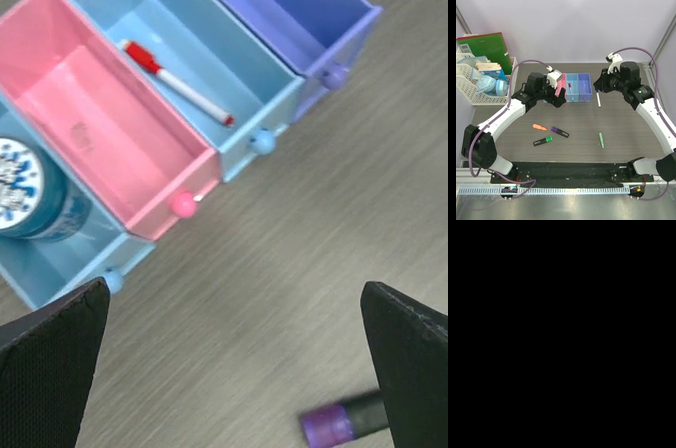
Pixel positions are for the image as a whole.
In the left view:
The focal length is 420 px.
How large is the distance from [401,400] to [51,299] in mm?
215

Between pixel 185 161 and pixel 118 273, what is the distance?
0.105 metres

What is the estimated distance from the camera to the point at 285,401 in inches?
12.34

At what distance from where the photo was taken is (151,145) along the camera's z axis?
0.345 meters

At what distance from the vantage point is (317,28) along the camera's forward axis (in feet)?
1.125

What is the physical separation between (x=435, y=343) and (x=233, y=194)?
256 millimetres

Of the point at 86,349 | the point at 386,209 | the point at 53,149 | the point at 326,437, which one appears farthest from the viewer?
the point at 386,209

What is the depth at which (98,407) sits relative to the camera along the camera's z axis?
0.317m

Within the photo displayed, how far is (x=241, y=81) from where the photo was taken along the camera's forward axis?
0.347 meters

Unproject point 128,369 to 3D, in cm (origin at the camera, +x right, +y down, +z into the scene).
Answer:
(-7.3, 11.1, 32.1)

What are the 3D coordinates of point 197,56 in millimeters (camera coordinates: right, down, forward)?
(-22, -139, 354)

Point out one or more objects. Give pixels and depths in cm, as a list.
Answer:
- red-capped marker (194, 95): 34.1 cm
- blue tape roll (7, 187): 26.9 cm

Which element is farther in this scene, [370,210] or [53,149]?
[370,210]

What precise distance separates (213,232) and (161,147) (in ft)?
0.264

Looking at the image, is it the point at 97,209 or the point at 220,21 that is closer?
the point at 220,21

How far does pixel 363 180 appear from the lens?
0.339 m

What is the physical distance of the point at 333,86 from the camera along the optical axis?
317 mm

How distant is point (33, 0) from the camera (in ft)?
0.964
